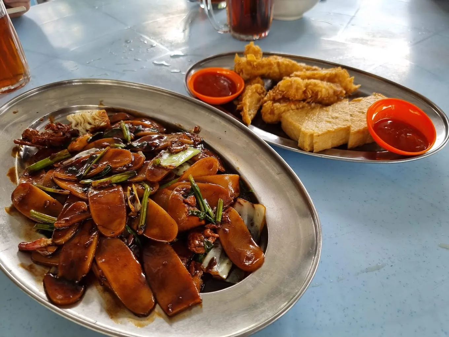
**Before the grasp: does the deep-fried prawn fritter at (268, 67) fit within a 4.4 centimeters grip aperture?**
Yep

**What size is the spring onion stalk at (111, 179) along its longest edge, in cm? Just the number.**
4.4

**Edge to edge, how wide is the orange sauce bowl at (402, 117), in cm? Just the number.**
7.2

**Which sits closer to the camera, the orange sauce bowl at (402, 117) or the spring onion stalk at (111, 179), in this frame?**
spring onion stalk

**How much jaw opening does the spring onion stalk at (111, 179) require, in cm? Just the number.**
0.6

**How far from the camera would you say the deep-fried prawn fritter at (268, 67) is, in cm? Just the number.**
47.3

